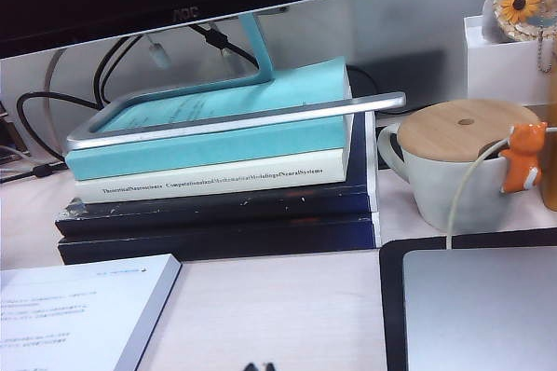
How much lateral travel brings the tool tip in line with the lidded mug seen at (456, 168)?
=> right by 11 cm
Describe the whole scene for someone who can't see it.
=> A light-coloured desk holds a stack of thick books with a monitor's metal stand resting on top. To the right are a pale mug with a wooden lid, an orange animal-shaped figure and a silver device on a dark mat. Printed pages lie at the lower left, and dark cables hang against the wall behind.
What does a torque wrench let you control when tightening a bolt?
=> How much turning force is applied
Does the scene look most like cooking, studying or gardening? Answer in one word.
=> Studying
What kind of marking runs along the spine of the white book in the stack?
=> Black printed lettering
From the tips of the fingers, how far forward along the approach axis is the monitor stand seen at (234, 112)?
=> 32 cm
